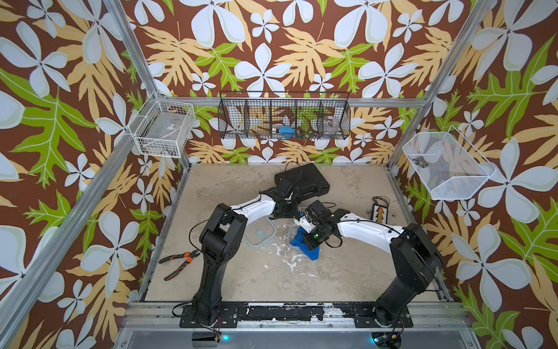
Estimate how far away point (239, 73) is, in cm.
86.6
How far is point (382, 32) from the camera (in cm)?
75.3
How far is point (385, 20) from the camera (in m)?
0.730
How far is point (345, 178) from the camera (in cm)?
116.9
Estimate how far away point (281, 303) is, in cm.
79.1
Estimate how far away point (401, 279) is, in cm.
50.0
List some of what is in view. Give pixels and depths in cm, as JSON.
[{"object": "black plastic tool case", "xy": [300, 182], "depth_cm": 106.1}, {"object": "black base mounting rail", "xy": [362, 316], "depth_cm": 75.3}, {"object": "blue item in basket", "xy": [287, 131], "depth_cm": 95.6}, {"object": "white mesh basket", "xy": [455, 170], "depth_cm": 80.7}, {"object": "white wire basket", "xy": [165, 128], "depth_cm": 87.0}]
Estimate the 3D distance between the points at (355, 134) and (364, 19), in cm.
50.3
